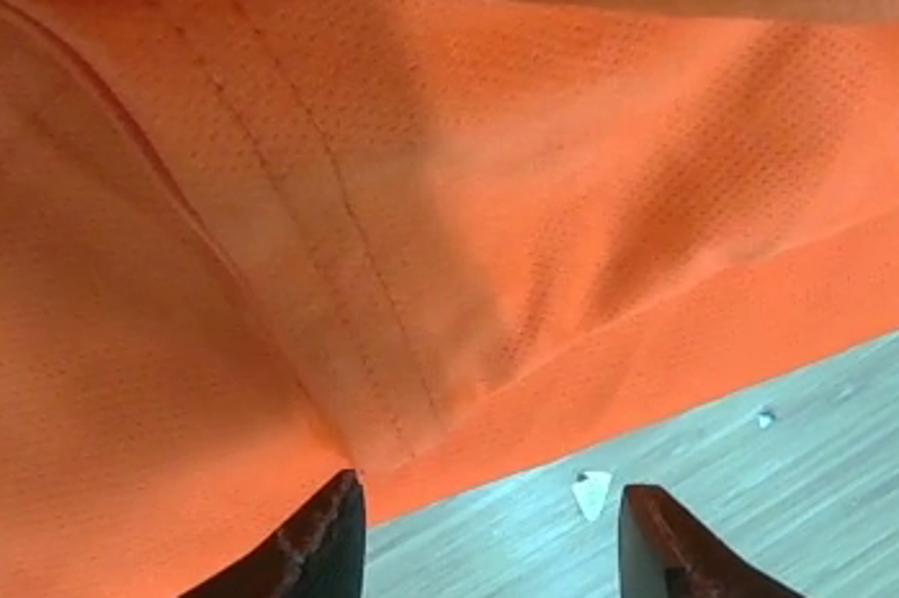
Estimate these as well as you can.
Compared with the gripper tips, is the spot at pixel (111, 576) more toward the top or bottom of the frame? bottom
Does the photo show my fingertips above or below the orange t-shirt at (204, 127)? below
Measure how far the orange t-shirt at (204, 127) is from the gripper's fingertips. 0.068 meters
